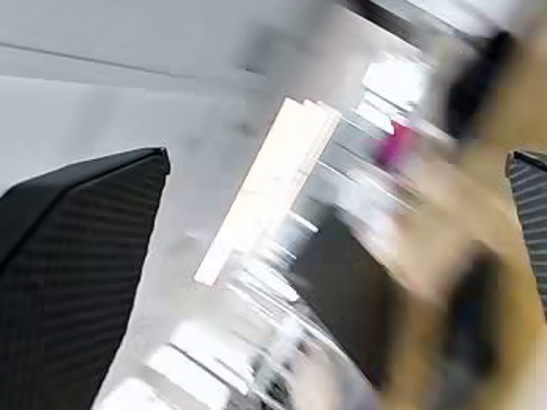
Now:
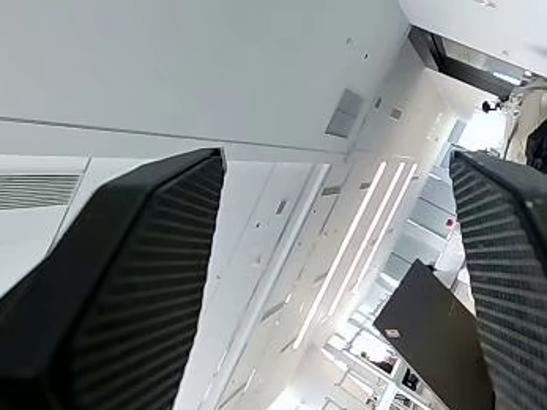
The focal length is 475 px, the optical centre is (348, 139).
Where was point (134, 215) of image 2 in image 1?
on the gripper
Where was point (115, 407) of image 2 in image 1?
on the gripper
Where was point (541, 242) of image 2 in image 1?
on the gripper
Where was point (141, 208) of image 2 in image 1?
on the gripper
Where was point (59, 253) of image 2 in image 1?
on the gripper
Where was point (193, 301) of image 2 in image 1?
on the gripper
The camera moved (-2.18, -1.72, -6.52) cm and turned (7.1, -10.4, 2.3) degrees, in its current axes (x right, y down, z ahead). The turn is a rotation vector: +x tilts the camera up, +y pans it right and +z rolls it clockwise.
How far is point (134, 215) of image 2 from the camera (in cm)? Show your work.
Match in image 1: it moves with the camera, so can't triangulate
Depth by eye ≈ 7.0 cm
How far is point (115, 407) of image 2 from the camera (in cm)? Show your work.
Match in image 1: it moves with the camera, so can't triangulate
Depth by eye ≈ 6.4 cm
